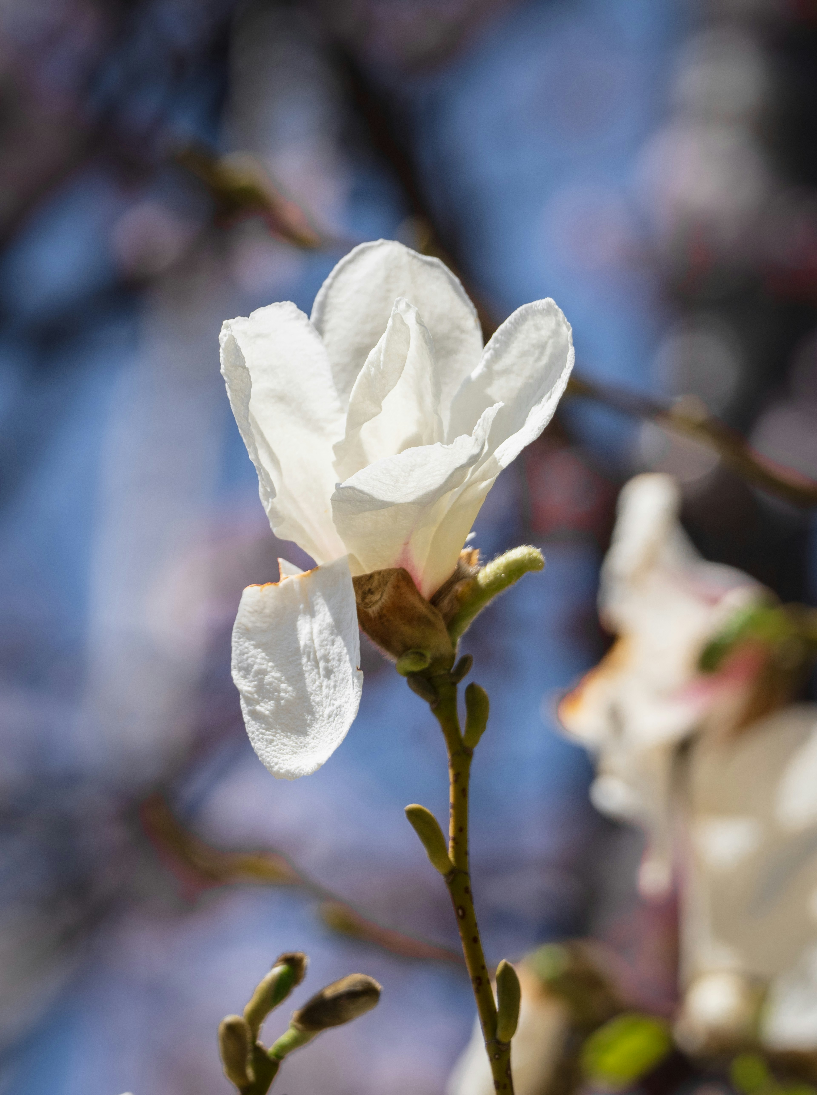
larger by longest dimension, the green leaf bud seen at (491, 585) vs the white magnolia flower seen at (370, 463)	The white magnolia flower.
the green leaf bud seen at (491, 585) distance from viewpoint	0.23 m.
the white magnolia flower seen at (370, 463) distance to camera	0.24 m.
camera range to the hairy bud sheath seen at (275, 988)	0.23 m.
